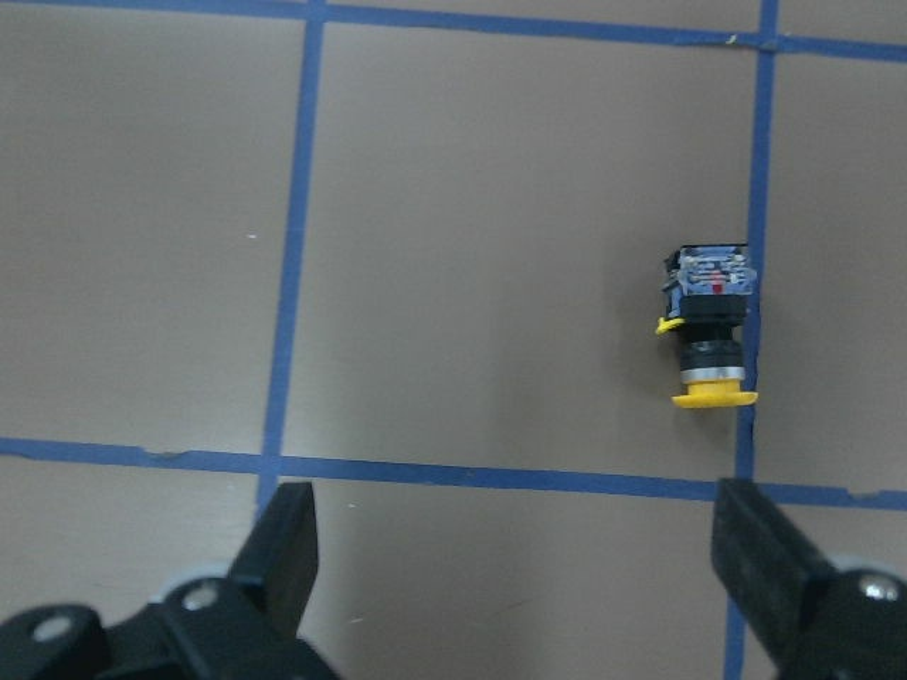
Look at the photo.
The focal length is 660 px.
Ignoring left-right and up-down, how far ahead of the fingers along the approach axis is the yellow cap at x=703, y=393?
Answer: 15.7cm.
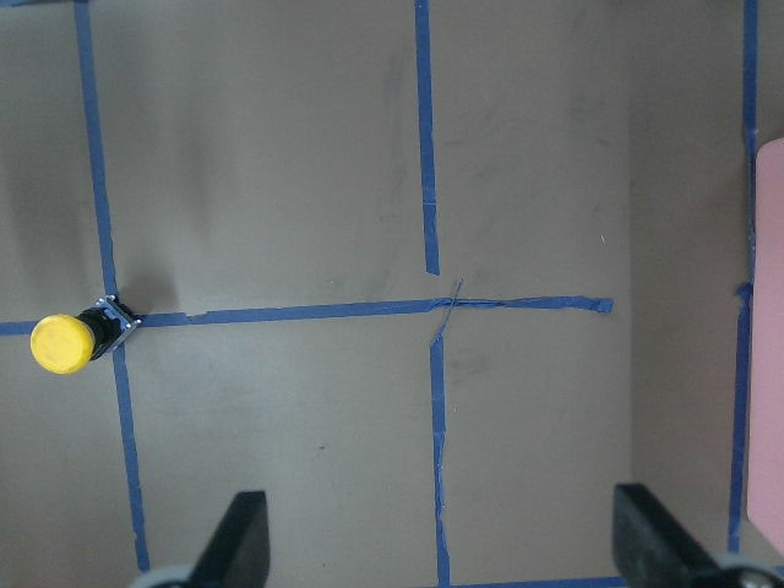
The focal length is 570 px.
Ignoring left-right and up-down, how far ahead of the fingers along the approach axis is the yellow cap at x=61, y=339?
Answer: 19.2cm.
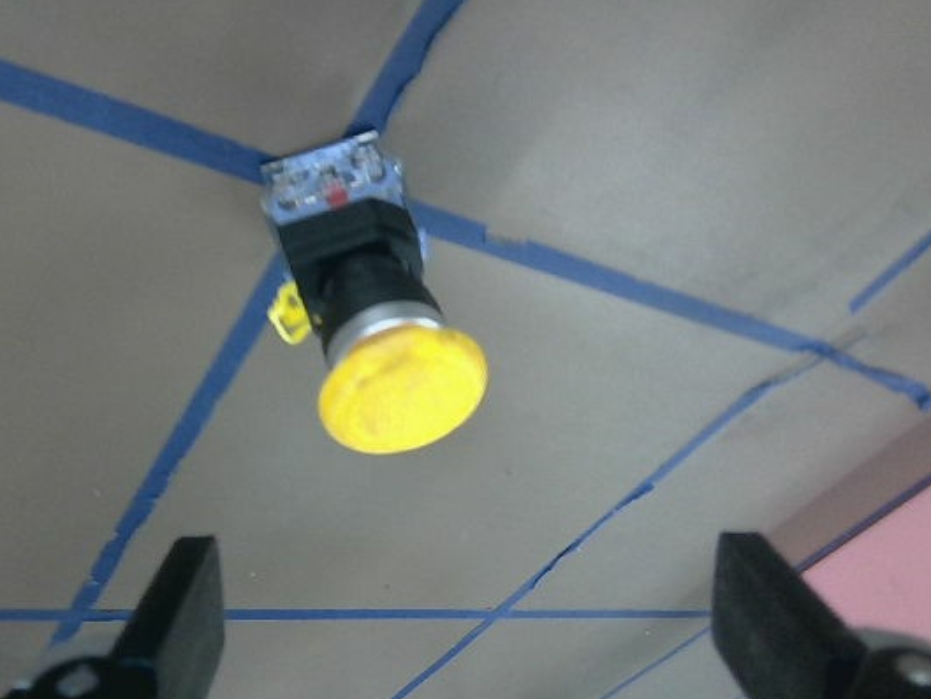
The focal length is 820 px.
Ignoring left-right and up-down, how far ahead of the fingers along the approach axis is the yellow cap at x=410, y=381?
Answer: 1.7cm.
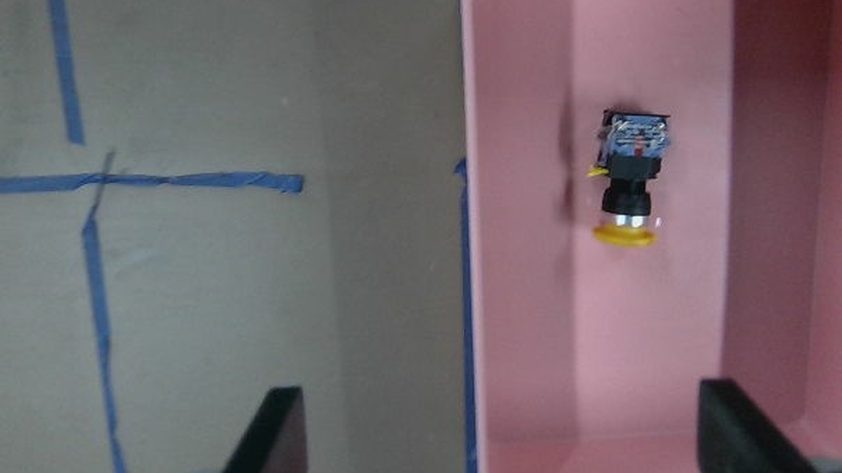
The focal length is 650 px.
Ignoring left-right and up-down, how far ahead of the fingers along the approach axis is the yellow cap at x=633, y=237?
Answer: 21.3cm.
